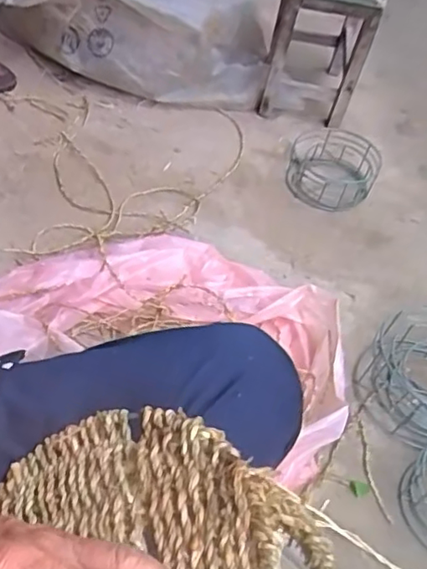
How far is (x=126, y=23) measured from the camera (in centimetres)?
142.8

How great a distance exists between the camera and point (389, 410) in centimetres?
98.5

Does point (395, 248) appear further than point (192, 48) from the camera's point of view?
No

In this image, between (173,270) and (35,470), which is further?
(173,270)

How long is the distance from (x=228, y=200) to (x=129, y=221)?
231 millimetres

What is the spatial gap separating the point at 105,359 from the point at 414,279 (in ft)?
2.911

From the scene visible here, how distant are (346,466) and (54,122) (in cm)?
96.0

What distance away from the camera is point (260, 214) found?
1.289 m

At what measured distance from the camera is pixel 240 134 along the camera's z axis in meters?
1.476

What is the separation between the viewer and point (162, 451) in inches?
12.59

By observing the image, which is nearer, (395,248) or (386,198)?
(395,248)

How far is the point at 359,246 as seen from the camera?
1.238 metres

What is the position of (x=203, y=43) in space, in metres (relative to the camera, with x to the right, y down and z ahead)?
(-0.030, -0.538, 1.439)

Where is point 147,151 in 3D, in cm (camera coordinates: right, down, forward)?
(-14.8, -29.0, 136.1)

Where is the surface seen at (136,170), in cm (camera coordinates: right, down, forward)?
(-16.7, -24.0, 131.3)

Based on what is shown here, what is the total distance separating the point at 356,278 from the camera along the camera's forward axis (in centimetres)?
117.6

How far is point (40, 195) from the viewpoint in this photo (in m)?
1.189

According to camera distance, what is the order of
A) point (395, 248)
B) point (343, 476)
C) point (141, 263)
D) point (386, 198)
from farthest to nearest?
point (386, 198) > point (395, 248) > point (141, 263) > point (343, 476)

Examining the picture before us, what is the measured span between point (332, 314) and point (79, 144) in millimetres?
681

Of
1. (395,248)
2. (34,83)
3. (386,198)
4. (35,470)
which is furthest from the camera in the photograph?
(34,83)

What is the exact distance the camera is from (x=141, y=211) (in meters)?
1.215

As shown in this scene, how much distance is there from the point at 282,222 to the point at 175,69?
0.491m

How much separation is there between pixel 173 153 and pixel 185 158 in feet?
0.094
